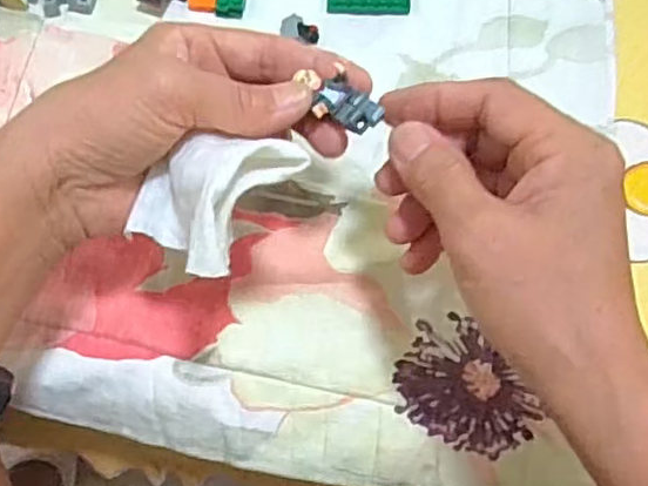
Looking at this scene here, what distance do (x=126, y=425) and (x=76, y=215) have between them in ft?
0.441

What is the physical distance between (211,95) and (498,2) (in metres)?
0.227

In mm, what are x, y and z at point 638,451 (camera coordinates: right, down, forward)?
(98, 65, 241)

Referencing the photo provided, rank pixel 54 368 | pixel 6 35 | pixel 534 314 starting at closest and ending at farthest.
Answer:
pixel 534 314 < pixel 54 368 < pixel 6 35

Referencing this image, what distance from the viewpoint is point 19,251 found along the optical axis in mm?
272

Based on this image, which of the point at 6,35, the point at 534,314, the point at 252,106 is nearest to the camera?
the point at 534,314

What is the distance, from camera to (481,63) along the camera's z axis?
0.419 m

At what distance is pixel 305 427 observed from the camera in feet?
1.205

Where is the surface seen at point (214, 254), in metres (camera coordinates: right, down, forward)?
(-0.036, 0.004, 0.237)

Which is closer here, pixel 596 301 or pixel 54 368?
pixel 596 301

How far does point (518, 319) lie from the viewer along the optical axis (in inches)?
9.75

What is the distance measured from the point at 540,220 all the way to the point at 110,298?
21.7 centimetres

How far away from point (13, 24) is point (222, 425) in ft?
0.859

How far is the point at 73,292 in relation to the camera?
36.5 centimetres

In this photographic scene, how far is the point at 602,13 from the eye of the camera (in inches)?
17.15

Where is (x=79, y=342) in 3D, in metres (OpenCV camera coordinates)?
(-0.122, 0.049, 0.361)

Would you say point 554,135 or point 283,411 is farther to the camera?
point 283,411

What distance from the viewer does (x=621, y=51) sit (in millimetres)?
434

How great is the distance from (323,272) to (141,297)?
9.3cm

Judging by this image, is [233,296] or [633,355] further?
[233,296]

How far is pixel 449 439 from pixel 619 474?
12.4 cm

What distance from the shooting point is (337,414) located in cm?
36.7

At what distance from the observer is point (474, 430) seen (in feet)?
1.197
